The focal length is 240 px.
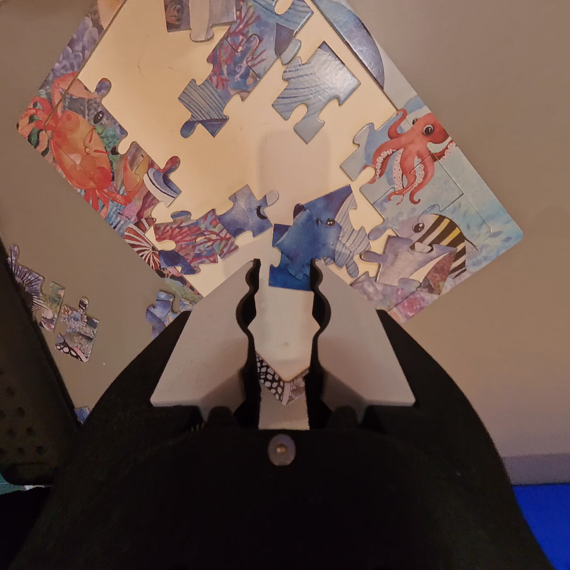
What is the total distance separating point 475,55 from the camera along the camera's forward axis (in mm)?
141

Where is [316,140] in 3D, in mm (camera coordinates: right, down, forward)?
(21, -97, 161)

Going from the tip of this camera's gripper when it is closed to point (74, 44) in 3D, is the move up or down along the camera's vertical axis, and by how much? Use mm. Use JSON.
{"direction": "up", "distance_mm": 149}

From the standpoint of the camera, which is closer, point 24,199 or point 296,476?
point 296,476

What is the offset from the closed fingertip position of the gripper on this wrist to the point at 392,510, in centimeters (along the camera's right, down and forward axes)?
(1.8, 5.4, -11.1)

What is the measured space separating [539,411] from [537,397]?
0.043 feet

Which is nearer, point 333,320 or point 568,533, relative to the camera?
point 333,320

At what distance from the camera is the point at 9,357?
0.674ft

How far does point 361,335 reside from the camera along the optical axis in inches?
3.24

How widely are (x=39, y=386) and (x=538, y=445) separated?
42.5 centimetres

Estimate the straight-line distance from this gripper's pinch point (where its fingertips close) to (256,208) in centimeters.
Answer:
5.1

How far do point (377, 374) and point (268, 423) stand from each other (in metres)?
0.180

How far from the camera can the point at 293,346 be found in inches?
7.69

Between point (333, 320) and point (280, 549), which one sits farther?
point (333, 320)

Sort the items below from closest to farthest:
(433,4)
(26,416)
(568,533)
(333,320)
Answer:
(333,320), (433,4), (568,533), (26,416)

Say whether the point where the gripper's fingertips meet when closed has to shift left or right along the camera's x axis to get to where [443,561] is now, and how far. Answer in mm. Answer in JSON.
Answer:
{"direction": "right", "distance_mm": 24}

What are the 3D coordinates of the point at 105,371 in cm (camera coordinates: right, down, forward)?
(-16.6, 8.0, 22.1)

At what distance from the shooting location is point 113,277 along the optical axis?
0.654 feet

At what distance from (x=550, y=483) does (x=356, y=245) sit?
0.255 meters

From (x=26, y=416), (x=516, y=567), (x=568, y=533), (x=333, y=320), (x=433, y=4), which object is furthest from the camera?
(x=26, y=416)

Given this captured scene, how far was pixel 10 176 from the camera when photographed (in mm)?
189

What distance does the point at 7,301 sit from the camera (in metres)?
0.203

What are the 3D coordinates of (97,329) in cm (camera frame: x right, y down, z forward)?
(-16.6, 4.0, 21.2)

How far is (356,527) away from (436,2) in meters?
0.238

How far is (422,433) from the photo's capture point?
5.6 centimetres

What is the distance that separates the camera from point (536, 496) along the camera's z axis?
0.615ft

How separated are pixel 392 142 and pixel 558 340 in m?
0.183
